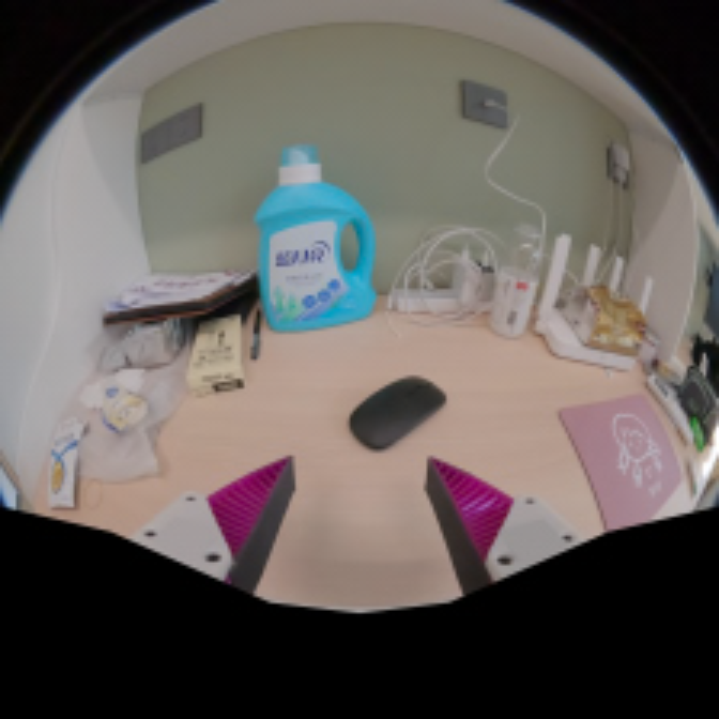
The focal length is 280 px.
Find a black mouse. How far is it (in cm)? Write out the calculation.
Pixel: (399, 409)
Edge pixels: (379, 389), (410, 430)
Apparent size = √((410 − 379)² + (430 − 389)²) = 51 px
Actual size ≈ 5.3 cm
Depth = focal length × actual size / apparent size = 280 × 5.3 / 51 = 29.1 cm
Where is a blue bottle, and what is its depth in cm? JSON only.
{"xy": [306, 284], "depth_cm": 38.4}
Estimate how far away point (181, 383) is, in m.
0.318
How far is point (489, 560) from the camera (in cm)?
6.3
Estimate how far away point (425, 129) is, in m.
0.338
